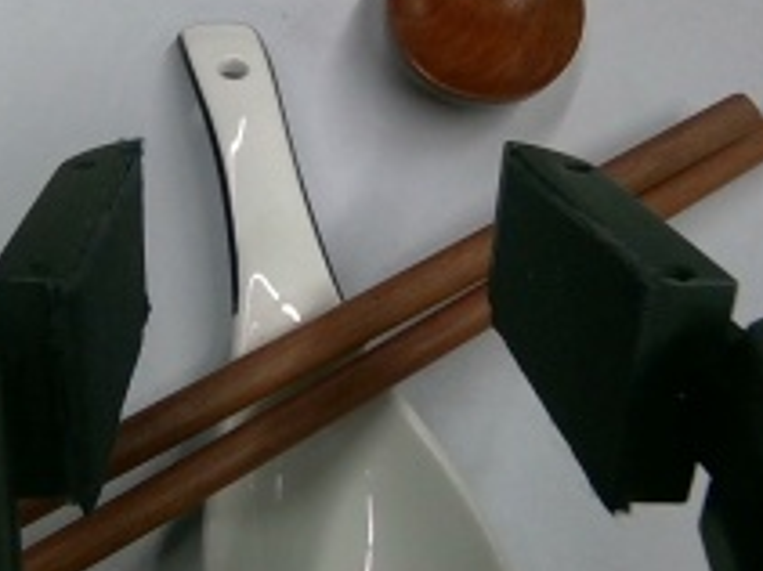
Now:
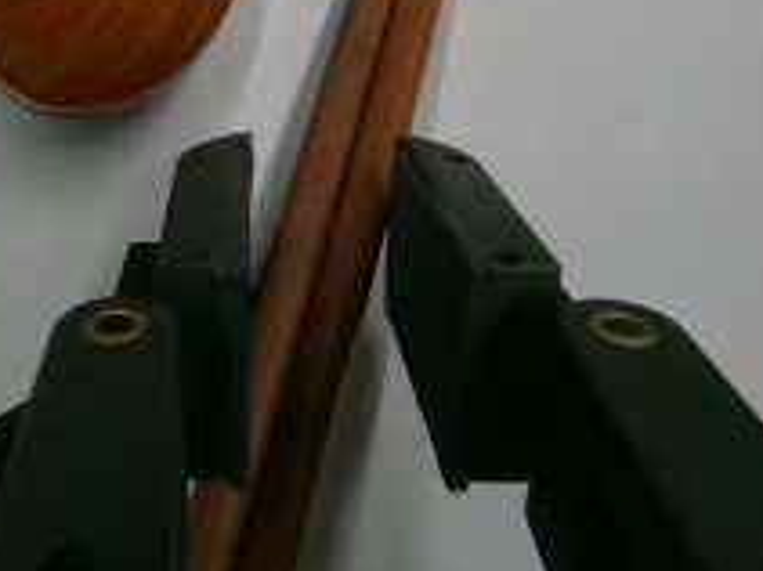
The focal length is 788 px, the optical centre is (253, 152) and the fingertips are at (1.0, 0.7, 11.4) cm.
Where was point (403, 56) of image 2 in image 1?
[708, 173]
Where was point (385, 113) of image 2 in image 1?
[665, 198]
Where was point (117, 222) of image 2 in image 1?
[449, 190]
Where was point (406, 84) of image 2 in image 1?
[698, 190]
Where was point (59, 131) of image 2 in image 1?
[412, 117]
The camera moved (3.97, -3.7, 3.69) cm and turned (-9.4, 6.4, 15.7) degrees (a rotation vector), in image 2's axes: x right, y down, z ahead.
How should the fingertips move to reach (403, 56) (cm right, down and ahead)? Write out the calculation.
In image 1: (708, 173)
Lens distortion: small
With the camera's turn undone = (708, 173) rotated by (9.4, -6.4, -15.7) degrees = (578, -62)
Parallax in x = 578 - 403 = 175 px
Pixels from centre = 578 - 253 = 325 px
Depth = (focal length × move right - pixels from centre × move ahead) / parallax = (788 × 3.97 - 325 × 3.69) / 175 = (3128.36 - 1199.25) / 175 = 1929.11 / 175 = 11.0 cm
Right of the camera = (x - centre x) × depth / focal length = (403 - 253) × 11.0 / 788 = 2.1 cm
Down from the camera = (y - centre y) × depth / focal length = (56 - 152) × 11.0 / 788 = -1.3 cm
Offset = (right, down, depth) - fingertips = (2.1, -1.3, 11.0) - (1.0, 0.7, 11.4) = (1.1, -2.0, -0.4) cm
Between the fingers? no
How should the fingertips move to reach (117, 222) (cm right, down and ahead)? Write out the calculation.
In image 1: (449, 190)
Lens distortion: small
With the camera's turn undone = (449, 190) rotated by (9.4, -6.4, -15.7) degrees = (345, 20)
Parallax in x = 345 - 117 = 228 px
Pixels from centre = 345 - 253 = 92 px
Depth = (focal length × move right - pixels from centre × move ahead) / parallax = (788 × 3.97 - 92 × 3.69) / 228 = (3128.36 - 339.48) / 228 = 2788.88 / 228 = 12.2 cm
Right of the camera = (x - centre x) × depth / focal length = (117 - 253) × 12.2 / 788 = -2.1 cm
Down from the camera = (y - centre y) × depth / focal length = (222 - 152) × 12.2 / 788 = 1.1 cm
Offset = (right, down, depth) - fingertips = (-2.1, 1.1, 12.2) - (1.0, 0.7, 11.4) = (-3.1, 0.4, 0.8) cm
Between the fingers? maybe
